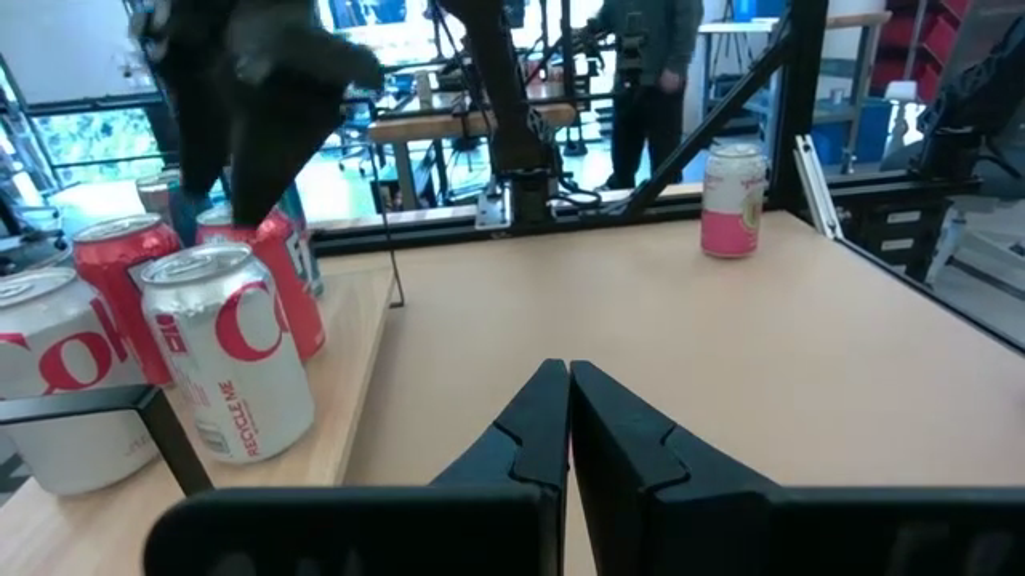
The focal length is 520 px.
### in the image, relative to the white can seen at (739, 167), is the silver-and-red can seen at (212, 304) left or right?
left

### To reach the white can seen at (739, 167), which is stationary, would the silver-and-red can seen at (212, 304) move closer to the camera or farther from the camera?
farther

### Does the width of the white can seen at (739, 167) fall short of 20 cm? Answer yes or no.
yes

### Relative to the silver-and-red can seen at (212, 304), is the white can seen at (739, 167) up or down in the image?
up

